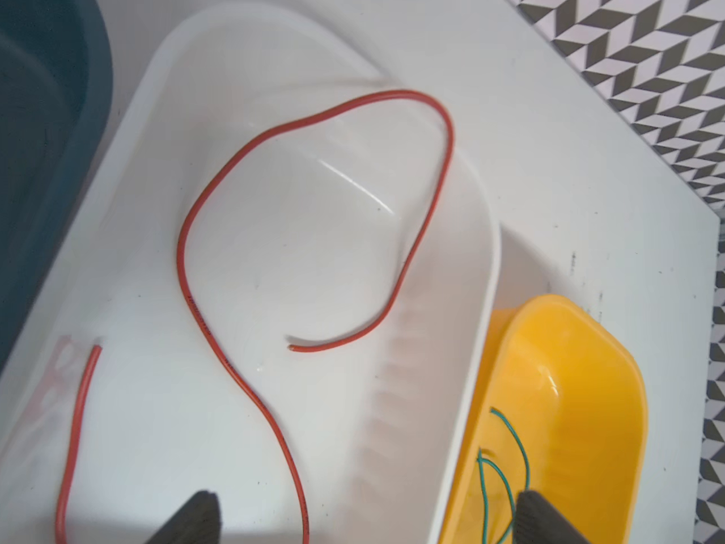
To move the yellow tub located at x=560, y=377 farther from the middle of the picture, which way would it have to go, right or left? right
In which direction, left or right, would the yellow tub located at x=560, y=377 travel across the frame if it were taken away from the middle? right
